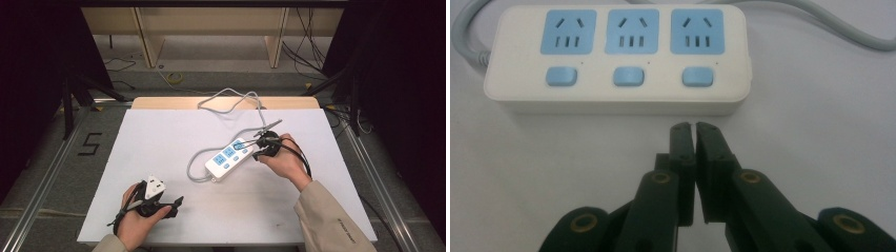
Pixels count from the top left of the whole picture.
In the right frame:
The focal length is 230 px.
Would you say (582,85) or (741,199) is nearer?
(741,199)

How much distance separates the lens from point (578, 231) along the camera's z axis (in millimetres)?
53

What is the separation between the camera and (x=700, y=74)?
141 mm

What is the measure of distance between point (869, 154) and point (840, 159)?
0.066ft

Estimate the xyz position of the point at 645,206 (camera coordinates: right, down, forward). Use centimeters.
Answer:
(-0.7, 2.1, 5.9)

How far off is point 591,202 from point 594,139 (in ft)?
0.140

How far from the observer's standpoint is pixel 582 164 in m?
0.158

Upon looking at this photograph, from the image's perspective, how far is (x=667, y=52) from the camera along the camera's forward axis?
14.6 cm

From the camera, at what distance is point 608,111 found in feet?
0.519

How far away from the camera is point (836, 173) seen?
153 millimetres

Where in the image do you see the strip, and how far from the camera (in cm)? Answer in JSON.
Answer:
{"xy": [616, 59], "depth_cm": 14.5}

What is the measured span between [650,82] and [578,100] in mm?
46

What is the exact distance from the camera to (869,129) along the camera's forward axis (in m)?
0.160

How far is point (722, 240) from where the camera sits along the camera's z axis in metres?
0.144

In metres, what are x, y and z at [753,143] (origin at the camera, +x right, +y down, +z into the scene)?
(0.056, 0.012, 0.159)

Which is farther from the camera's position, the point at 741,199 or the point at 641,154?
the point at 641,154

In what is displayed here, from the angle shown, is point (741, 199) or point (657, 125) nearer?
point (741, 199)

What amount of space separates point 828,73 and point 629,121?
0.504 ft
